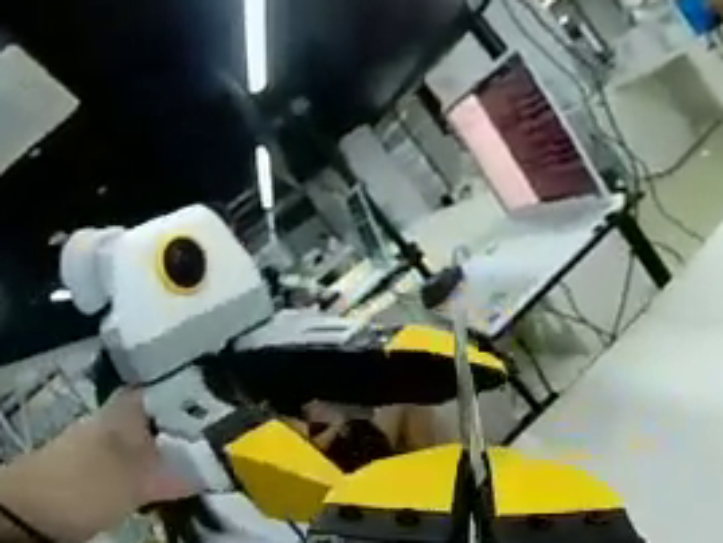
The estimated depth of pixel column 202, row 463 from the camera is 20 centimeters.
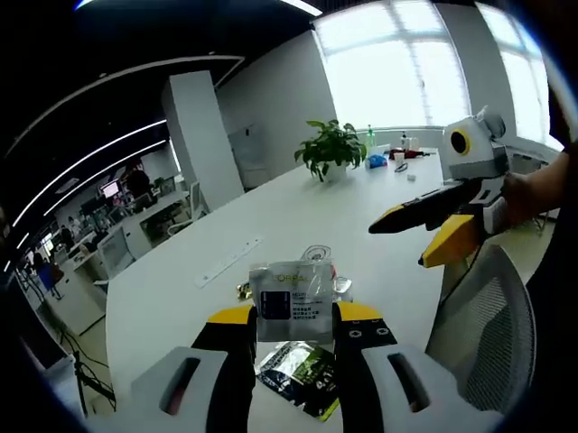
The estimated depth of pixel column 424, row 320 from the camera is 25 centimeters.
